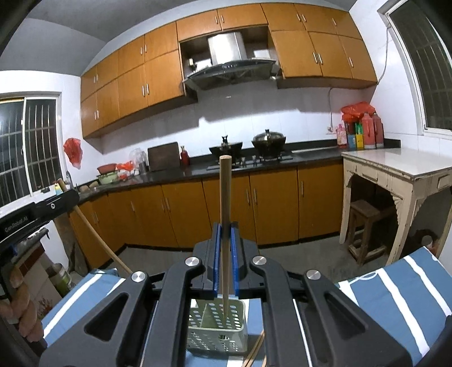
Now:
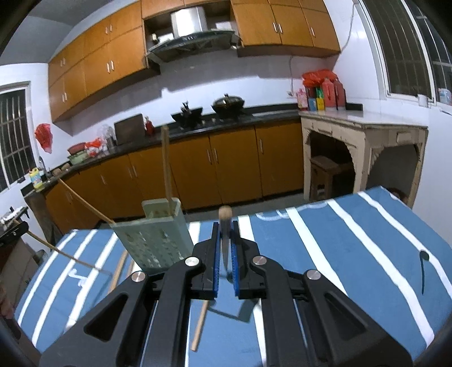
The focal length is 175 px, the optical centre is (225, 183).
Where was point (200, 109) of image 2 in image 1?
[240, 144]
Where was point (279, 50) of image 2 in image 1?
[319, 82]
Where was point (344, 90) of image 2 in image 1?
[382, 125]
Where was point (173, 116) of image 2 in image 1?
[211, 149]
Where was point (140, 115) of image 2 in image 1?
[176, 143]
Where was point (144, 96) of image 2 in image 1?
[180, 124]
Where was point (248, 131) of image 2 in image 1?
[290, 172]
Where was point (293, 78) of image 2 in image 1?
[333, 112]
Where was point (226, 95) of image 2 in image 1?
[267, 131]
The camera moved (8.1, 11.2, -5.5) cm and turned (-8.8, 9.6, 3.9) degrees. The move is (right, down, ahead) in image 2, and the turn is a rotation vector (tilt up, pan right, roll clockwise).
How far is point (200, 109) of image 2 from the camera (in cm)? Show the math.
Match in image 1: (240, 144)
Lens distortion: too large to triangulate
Estimated depth ≈ 152.1 cm
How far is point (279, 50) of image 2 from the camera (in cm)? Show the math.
Match in image 1: (319, 82)
Lens distortion: too large to triangulate
Estimated depth ≈ 140.8 cm
